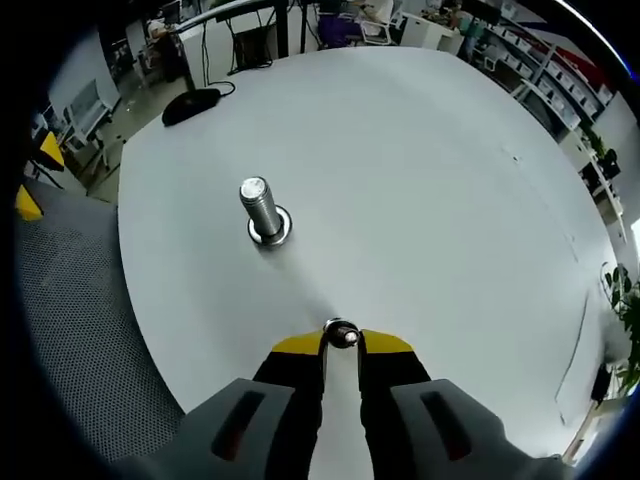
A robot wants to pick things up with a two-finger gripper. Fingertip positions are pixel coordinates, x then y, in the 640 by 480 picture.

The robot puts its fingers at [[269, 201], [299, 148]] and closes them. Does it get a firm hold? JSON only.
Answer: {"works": false, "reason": "finger_hits_object"}

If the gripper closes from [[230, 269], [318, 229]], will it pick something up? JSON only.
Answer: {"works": false, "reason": "misses"}

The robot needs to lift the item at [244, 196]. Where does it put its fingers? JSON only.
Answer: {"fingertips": [[238, 228], [291, 202]]}

